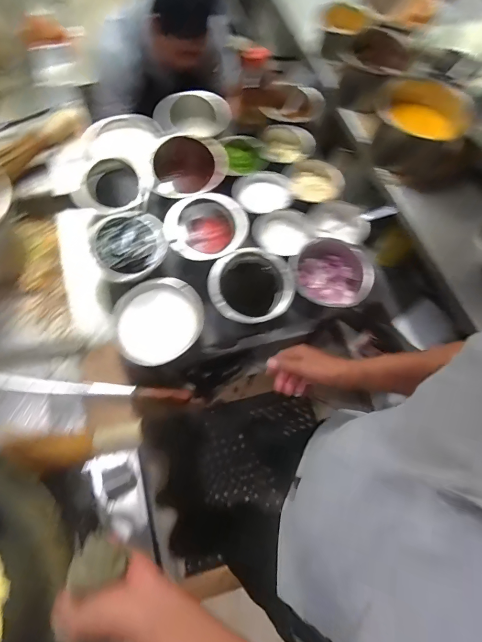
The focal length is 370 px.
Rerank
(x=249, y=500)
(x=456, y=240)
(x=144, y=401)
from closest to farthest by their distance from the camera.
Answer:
(x=144, y=401) < (x=456, y=240) < (x=249, y=500)

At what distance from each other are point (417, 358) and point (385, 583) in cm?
34.9

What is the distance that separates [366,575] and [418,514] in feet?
0.26

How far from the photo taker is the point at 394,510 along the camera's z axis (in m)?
0.30

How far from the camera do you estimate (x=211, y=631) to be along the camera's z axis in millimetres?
406

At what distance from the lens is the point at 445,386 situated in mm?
329

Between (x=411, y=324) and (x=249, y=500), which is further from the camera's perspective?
(x=249, y=500)

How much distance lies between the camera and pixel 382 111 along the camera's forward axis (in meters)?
0.89

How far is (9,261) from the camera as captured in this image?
2.518ft

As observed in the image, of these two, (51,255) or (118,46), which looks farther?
(118,46)

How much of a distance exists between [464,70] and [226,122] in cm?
60.7

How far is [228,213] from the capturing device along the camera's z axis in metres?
0.78

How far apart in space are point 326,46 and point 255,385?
1158 millimetres

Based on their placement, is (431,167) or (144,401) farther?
(431,167)

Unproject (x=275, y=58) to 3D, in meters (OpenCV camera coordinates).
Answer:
(0.132, -1.047, 1.377)

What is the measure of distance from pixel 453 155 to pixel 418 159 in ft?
0.23

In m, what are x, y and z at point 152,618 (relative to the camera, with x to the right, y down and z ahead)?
(-0.092, 0.298, 0.400)

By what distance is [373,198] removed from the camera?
1.20 metres

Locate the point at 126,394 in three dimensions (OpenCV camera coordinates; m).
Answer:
(-0.222, 0.137, 0.711)

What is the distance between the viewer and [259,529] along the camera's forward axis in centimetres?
134.0

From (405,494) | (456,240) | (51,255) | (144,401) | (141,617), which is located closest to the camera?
(405,494)

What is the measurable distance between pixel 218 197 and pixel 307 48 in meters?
0.65

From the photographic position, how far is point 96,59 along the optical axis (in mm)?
1061
